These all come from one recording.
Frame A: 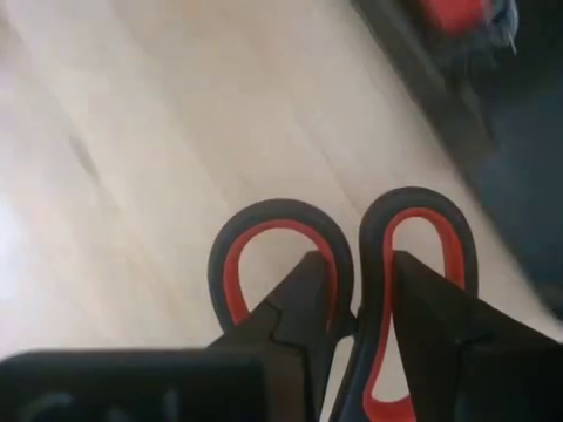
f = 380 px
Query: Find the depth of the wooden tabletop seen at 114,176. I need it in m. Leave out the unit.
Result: 0.190
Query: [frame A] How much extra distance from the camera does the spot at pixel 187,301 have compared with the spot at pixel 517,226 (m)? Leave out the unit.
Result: 0.028
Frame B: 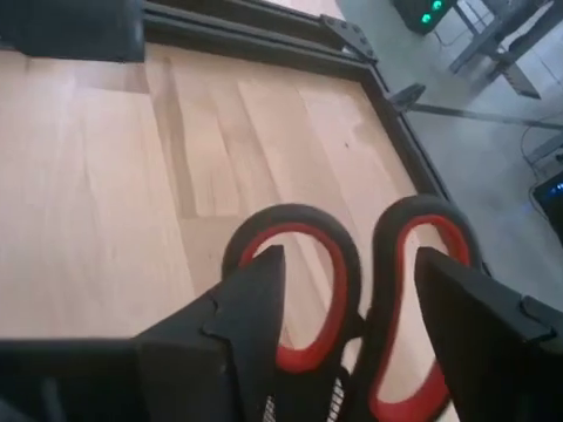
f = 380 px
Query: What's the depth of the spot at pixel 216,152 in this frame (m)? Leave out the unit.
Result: 0.288
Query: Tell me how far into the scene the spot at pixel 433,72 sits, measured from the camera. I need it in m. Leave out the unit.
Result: 2.652
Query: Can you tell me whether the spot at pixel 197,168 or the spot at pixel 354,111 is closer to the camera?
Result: spot at pixel 197,168
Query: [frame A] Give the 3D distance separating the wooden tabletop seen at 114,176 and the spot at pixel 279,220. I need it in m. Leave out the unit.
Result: 0.125
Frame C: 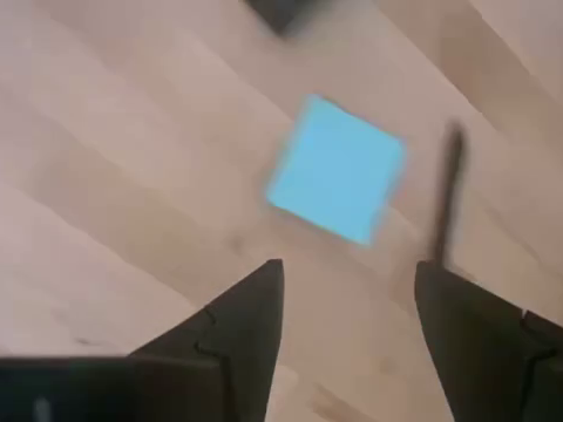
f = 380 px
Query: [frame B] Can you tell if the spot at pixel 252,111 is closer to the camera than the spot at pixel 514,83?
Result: Yes.
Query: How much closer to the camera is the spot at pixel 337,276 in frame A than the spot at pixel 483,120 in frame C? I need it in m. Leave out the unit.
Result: 0.171
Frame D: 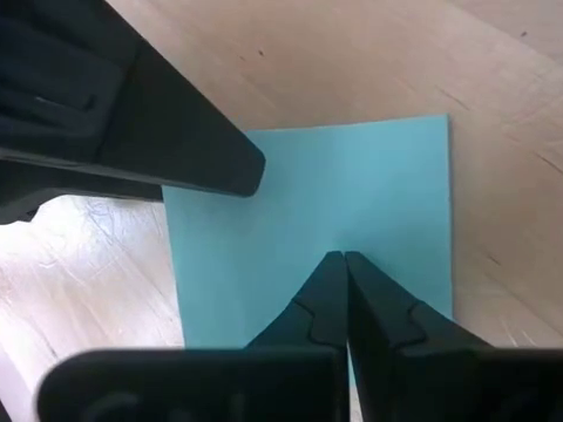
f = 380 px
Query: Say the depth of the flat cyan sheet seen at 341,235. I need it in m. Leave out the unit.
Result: 0.101
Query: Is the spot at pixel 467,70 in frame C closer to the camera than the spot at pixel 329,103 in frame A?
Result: No.
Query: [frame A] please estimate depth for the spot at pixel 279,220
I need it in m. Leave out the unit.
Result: 0.095
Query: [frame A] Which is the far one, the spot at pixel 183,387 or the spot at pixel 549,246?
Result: spot at pixel 549,246
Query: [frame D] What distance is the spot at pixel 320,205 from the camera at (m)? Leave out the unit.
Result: 0.103
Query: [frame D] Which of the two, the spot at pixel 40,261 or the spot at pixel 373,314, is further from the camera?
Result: spot at pixel 40,261
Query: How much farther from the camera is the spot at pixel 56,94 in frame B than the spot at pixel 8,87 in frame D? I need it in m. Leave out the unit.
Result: 0.184
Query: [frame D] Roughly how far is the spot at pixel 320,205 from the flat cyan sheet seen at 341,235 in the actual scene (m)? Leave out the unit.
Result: 0.010
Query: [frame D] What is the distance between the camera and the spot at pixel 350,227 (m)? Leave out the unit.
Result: 0.099
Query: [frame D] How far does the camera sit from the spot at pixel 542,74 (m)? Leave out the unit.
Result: 0.075
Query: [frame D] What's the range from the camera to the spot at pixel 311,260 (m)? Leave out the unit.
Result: 0.107
